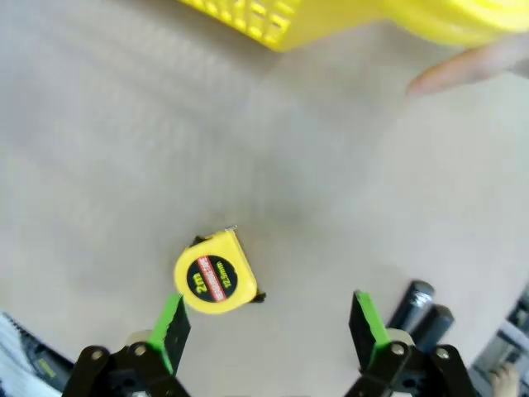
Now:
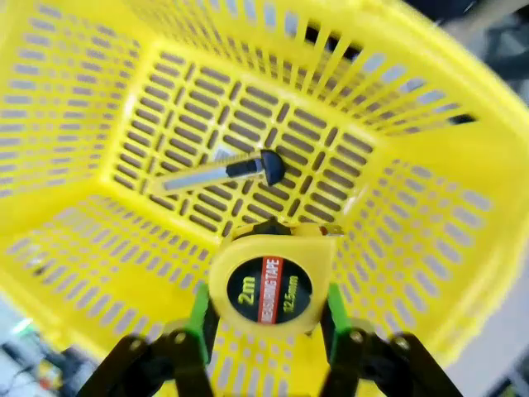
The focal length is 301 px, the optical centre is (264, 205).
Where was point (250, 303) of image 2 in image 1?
moved
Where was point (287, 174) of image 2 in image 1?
out of view
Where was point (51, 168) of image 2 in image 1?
out of view
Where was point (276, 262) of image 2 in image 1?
moved
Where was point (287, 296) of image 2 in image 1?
moved
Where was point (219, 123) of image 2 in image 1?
out of view
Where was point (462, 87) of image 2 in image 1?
out of view
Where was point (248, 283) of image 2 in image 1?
moved
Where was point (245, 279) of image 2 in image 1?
moved
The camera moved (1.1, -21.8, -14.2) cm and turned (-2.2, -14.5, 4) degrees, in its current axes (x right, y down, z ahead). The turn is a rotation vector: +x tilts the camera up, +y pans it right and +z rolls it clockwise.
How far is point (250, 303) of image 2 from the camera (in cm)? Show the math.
Same point in image 1: it moved, so can't triangulate
Depth by eye ≈ 12.4 cm
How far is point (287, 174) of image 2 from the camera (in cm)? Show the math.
Same point in image 1: out of view, so can't triangulate
Depth by eye ≈ 30.1 cm
